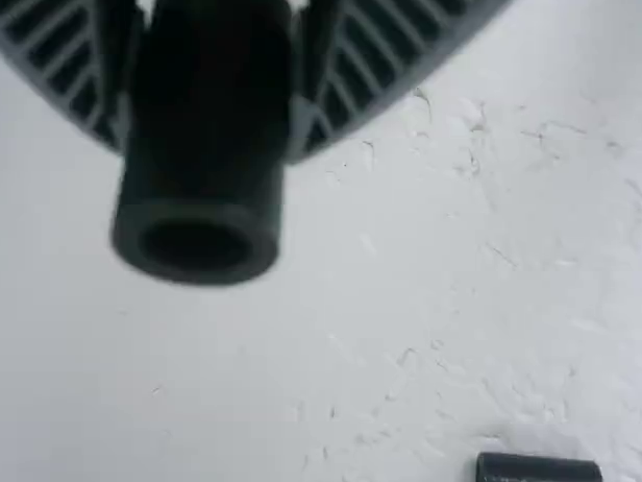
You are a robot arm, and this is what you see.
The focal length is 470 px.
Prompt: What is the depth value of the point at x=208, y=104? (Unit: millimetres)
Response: 63 mm.

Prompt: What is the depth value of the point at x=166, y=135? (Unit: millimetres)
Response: 63 mm.

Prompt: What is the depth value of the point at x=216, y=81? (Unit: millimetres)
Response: 64 mm.

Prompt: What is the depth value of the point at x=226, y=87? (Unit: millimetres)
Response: 64 mm.

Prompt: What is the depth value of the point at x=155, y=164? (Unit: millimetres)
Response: 62 mm.

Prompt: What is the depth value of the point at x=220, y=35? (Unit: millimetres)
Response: 67 mm.

